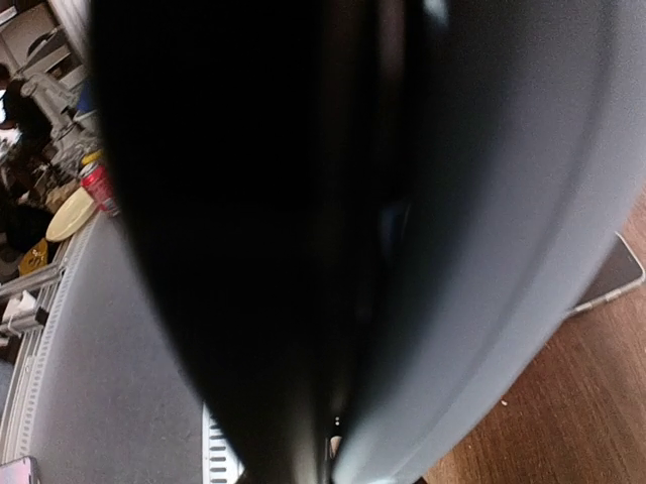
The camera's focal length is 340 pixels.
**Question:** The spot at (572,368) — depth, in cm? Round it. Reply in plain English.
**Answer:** Depth: 24 cm.

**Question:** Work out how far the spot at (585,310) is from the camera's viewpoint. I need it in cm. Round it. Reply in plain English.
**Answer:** The depth is 27 cm.

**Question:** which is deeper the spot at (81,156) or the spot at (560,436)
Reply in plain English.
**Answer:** The spot at (81,156) is the more distant one.

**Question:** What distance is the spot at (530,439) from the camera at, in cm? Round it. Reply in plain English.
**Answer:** About 22 cm from the camera.

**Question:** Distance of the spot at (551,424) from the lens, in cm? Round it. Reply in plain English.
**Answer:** I'd say 22 cm.

